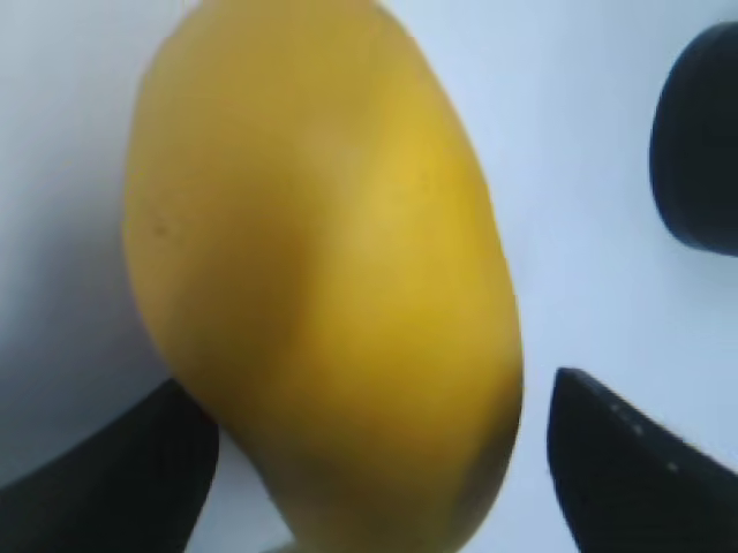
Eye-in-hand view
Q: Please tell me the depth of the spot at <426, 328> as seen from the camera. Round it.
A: 0.08 m.
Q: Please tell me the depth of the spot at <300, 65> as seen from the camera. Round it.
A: 0.08 m.
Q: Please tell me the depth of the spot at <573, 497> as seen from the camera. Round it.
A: 0.11 m.
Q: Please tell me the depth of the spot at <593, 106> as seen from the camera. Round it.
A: 0.17 m.
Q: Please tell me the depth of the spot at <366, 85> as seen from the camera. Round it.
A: 0.08 m.
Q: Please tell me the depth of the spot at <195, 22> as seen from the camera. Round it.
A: 0.11 m.
